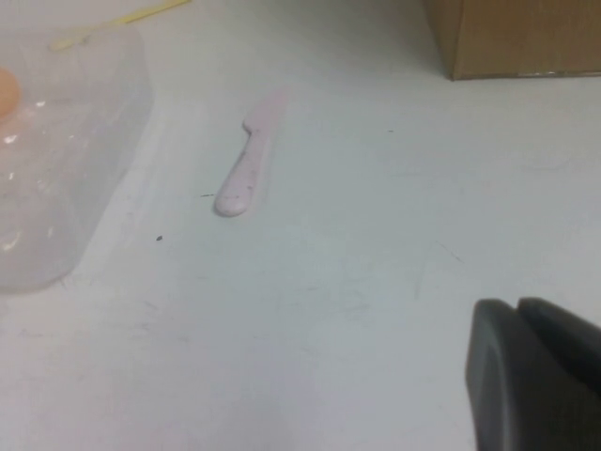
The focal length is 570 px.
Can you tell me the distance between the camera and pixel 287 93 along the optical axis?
18.23 inches

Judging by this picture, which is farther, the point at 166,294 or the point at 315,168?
the point at 315,168

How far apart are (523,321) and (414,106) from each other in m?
0.353

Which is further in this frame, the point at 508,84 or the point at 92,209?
the point at 508,84

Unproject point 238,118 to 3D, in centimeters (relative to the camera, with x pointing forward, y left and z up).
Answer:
(43.9, 4.2, 8.8)

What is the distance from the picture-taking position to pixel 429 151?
0.386 m

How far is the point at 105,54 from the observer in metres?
0.527

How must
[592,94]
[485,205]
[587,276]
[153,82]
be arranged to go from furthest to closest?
[153,82], [592,94], [485,205], [587,276]

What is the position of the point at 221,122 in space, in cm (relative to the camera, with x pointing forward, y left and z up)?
(43.6, 5.5, 8.4)

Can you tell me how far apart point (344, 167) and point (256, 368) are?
6.51 inches

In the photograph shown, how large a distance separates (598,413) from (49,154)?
40.9 cm

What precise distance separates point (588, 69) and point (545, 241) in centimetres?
20.5

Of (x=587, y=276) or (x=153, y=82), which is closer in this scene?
(x=587, y=276)

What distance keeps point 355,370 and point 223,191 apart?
16.0cm

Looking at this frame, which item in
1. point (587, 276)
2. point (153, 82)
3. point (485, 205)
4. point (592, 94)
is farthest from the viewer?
point (153, 82)

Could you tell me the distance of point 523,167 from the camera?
0.364m

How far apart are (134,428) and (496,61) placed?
0.369 m

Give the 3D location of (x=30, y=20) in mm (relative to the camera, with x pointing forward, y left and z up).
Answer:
(625, 287, 232)

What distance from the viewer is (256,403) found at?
0.251 meters

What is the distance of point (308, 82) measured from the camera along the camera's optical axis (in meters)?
0.474

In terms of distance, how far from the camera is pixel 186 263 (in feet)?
1.056

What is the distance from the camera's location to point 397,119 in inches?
16.49

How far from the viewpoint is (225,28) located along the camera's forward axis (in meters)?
0.571
